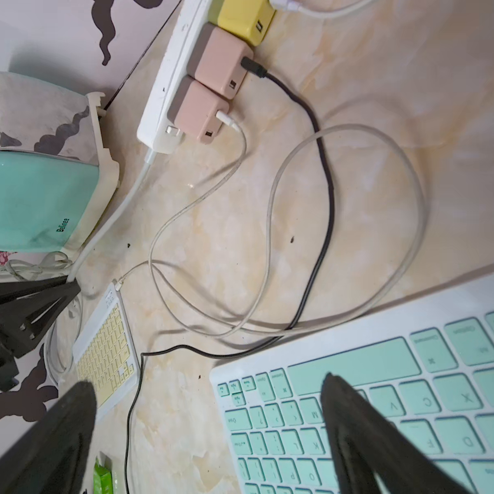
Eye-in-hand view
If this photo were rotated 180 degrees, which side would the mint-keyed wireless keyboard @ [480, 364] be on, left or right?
left
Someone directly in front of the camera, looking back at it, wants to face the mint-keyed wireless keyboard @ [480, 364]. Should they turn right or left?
left
